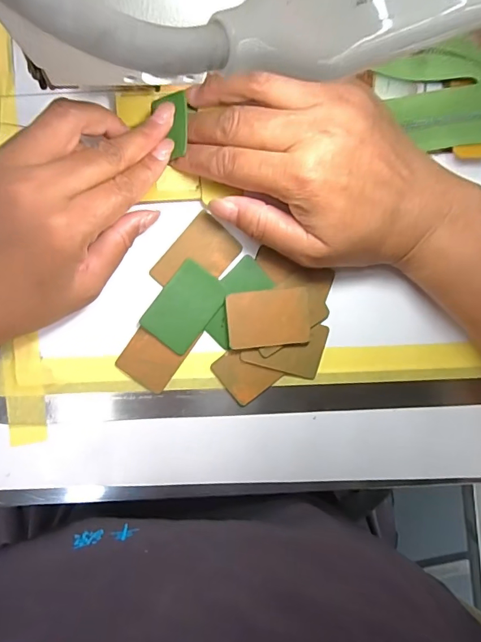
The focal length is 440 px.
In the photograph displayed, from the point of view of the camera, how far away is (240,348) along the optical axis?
0.905 ft

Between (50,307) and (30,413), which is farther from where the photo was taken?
(30,413)

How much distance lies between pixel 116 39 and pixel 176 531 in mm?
239

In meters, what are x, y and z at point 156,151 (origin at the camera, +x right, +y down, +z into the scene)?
(-0.049, -0.092, 0.249)

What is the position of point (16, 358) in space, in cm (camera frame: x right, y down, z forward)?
(-14.1, 2.4, 25.7)

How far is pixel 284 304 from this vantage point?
0.278 meters

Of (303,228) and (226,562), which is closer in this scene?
(226,562)

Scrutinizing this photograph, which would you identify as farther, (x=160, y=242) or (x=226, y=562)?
(x=160, y=242)

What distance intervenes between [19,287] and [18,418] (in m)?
0.099

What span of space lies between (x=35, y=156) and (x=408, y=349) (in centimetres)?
24.7

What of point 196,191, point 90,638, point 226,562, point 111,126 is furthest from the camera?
point 196,191

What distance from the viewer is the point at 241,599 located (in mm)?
193

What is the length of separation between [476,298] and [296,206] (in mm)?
113

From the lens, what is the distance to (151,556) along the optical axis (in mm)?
221

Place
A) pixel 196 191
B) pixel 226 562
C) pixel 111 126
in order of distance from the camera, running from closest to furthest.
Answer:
1. pixel 226 562
2. pixel 111 126
3. pixel 196 191

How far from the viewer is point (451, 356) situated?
12.20 inches

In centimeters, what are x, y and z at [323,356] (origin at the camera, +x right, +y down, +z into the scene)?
(5.2, 2.5, 29.4)

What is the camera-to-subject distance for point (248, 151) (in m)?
0.239

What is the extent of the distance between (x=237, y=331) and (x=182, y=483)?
111 millimetres

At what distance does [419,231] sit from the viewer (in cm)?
25.9

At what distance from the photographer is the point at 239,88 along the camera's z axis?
9.45 inches

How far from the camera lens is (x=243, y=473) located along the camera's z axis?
291mm

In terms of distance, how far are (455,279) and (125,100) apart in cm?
21.2
